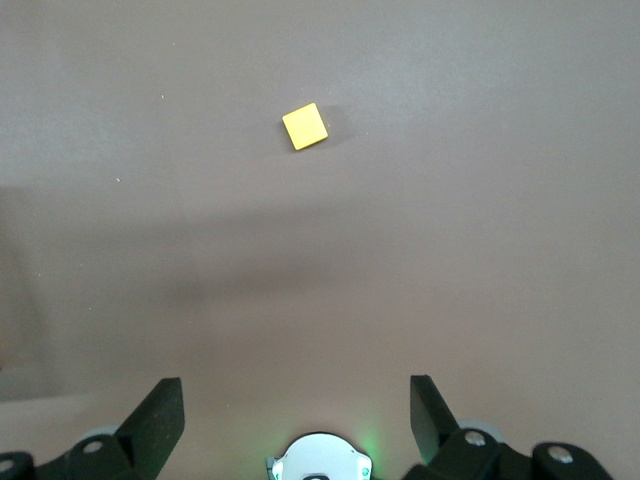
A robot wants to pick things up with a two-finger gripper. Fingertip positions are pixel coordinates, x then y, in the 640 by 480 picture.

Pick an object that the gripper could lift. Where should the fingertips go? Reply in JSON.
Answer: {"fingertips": [[285, 137], [328, 117]]}

